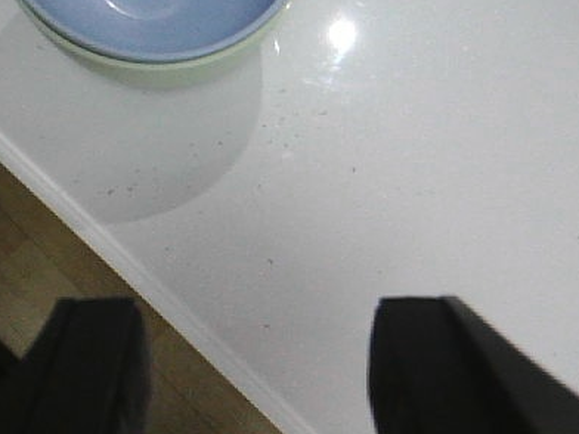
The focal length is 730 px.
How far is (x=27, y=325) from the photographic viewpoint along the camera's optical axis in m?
1.071

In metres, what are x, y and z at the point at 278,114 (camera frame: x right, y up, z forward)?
(-0.005, 0.051, 0.358)

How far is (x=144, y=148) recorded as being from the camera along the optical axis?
1.126 ft

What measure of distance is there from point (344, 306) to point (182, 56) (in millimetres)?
133

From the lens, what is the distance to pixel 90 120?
343 mm

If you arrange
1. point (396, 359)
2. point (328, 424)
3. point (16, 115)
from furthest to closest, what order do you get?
point (16, 115)
point (328, 424)
point (396, 359)

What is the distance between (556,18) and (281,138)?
16.8cm

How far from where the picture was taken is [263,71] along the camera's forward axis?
364 mm

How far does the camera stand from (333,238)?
34.3 centimetres

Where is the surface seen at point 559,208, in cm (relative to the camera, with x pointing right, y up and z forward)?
(13.0, 0.5, 36.3)

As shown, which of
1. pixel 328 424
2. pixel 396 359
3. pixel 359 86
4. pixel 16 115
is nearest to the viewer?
pixel 396 359

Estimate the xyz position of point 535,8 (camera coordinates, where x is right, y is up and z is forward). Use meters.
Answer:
(0.133, 0.113, 0.397)

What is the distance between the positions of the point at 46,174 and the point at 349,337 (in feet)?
0.516

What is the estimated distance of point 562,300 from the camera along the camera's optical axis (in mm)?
350

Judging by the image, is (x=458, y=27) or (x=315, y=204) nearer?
(x=315, y=204)

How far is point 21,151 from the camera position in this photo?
0.335 meters

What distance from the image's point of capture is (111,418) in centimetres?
8.4

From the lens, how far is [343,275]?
0.338 m

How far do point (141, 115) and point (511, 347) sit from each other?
28.0cm

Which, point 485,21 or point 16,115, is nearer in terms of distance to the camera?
point 16,115

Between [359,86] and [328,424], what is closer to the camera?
[328,424]

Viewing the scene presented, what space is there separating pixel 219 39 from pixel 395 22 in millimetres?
101

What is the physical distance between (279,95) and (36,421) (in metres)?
0.294
